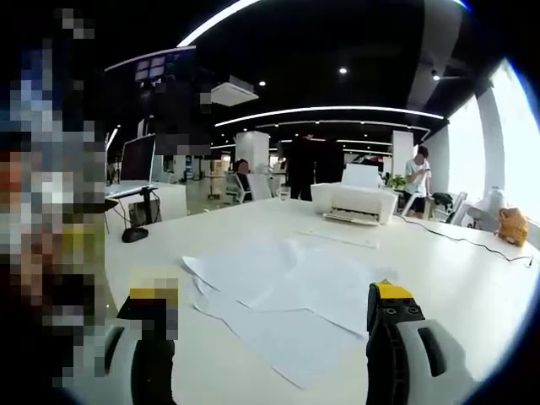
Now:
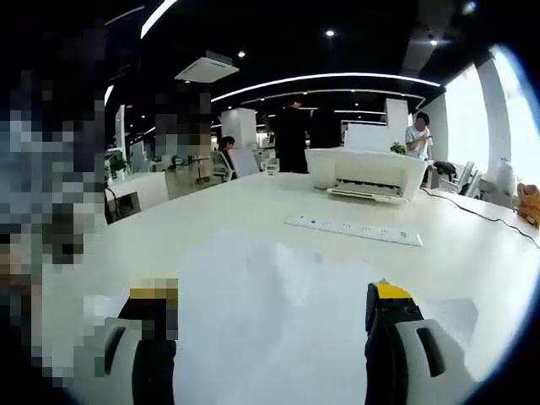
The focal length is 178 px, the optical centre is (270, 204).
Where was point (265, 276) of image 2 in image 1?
[284, 252]
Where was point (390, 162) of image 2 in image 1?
[371, 196]
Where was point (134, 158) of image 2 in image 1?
[153, 169]
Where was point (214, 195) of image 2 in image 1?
[242, 211]
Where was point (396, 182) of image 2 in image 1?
[375, 211]
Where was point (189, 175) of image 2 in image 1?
[199, 190]
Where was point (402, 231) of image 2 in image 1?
[367, 241]
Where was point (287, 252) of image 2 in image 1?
[295, 244]
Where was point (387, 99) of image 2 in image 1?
[394, 132]
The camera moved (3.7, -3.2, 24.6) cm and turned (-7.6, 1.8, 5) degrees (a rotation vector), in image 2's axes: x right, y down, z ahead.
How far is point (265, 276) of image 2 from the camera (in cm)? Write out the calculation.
Same point in image 1: (284, 252)
Lens distortion: small
Corrected for the turn = (284, 252) rotated by (7.6, -1.8, -5) degrees = (281, 226)
Shift in y = 226 - 276 = -50 px
Pixels from centre = 226 - 204 = 22 px
Depth = (focal length * move down - pixels from centre * move ahead) / shift = (178 * (-3.2) - 22 * 24.6) / (-50) = (-569.6 - 541.2) / (-50) = -1110.8 / (-50) = 22.2 cm
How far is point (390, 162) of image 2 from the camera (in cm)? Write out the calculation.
Same point in image 1: (371, 196)
Lens distortion: too large to triangulate
Depth ~ 47.1 cm
